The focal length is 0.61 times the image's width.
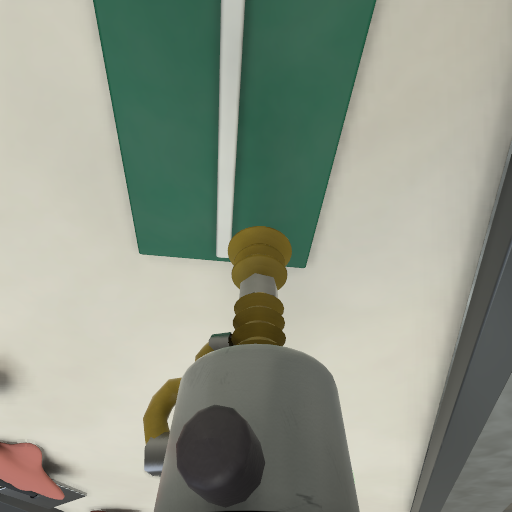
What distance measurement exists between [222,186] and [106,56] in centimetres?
8.1

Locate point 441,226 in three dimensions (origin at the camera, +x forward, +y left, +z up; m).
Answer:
(0.213, -0.123, 0.020)

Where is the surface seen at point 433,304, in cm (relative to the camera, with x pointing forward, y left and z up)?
(26.3, -14.5, -4.0)

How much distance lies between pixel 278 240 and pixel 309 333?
0.193m

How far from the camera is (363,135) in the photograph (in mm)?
176

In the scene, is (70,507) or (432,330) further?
(70,507)

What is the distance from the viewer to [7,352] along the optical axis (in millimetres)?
322

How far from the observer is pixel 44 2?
141 mm

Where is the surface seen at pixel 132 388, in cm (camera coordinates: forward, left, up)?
(36.4, 14.0, -15.0)

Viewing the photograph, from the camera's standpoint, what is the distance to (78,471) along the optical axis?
55.9 centimetres

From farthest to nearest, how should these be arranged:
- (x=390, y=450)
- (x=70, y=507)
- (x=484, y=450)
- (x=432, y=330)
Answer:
(x=70, y=507) > (x=484, y=450) > (x=390, y=450) > (x=432, y=330)

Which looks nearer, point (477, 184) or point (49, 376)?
point (477, 184)

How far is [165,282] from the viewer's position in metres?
0.253

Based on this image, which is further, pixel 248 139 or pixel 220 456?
pixel 248 139

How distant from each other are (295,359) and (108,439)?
512mm

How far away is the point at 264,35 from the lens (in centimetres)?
14.2

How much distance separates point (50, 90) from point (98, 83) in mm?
26

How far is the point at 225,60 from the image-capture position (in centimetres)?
14.5

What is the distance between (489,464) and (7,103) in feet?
2.804

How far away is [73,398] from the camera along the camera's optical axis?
38.3 cm

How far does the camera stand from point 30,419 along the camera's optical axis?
1.391 ft

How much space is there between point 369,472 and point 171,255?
1.742 ft

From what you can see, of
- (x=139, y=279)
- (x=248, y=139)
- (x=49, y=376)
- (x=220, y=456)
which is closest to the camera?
(x=220, y=456)
